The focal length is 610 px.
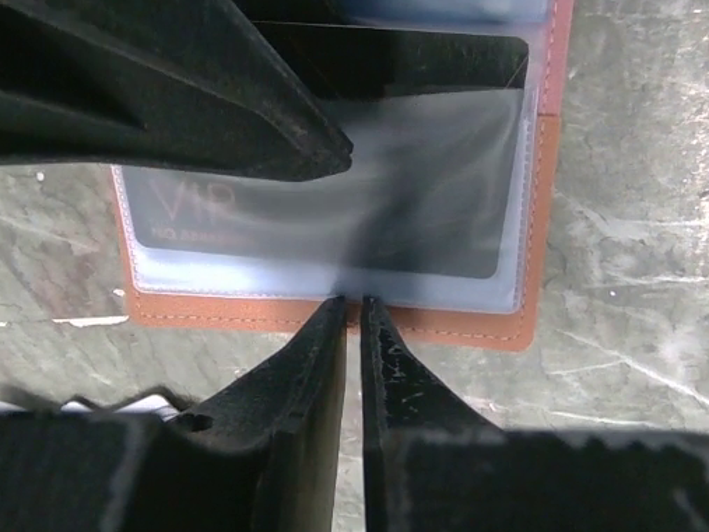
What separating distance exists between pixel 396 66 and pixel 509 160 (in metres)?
0.032

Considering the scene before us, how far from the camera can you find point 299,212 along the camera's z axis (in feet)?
0.465

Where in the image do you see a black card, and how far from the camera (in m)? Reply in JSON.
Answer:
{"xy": [403, 203], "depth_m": 0.137}

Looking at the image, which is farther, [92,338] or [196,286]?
[92,338]

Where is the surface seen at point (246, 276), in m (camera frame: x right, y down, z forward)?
(-0.027, 0.002, 0.152)

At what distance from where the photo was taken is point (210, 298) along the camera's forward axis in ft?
0.520

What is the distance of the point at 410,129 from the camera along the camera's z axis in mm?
129

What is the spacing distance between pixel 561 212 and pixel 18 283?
149mm

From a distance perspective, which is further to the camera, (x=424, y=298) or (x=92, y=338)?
(x=92, y=338)

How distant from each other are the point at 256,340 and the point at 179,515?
0.128m

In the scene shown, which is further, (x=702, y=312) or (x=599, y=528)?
(x=702, y=312)

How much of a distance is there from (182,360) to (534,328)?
0.323 feet

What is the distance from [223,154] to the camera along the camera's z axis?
0.099 m

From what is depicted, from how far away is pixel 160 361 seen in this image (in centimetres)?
17.8

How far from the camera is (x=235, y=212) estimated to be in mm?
144

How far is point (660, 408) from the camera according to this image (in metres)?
0.153

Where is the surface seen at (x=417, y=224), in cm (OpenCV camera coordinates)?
(1.5, -1.0, 13.9)

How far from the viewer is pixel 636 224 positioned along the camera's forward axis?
0.439 feet
